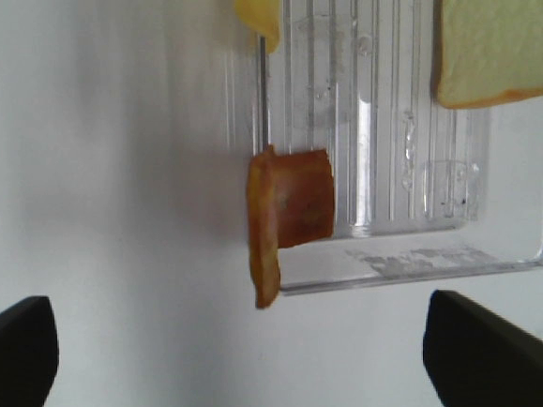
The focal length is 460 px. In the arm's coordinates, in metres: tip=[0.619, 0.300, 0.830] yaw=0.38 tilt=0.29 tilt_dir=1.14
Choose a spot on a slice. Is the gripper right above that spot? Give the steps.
Slice: pixel (491, 37)
Where the gripper would land: (192, 237)
Error right in the image ≈ 0.123 m
Error up in the image ≈ 0.091 m
Image right, in the arm's axes = (cos(yaw), sin(yaw)) = (cos(0.38), sin(0.38)) = (0.929, 0.371)
Image up, in the arm's axes = (-sin(yaw), cos(yaw)) = (-0.371, 0.929)
Move = error right · image right + error up · image up = 0.123 · (0.929, 0.371) + 0.091 · (-0.371, 0.929) = (0.081, 0.130) m
Target = tip + move = (0.619, 0.300) + (0.081, 0.130) = (0.700, 0.430) m
Distance to move = √(0.081² + 0.130²) = 0.153 m
Lined up (within 0.02 m)? 0.153 ≥ 0.02, so no
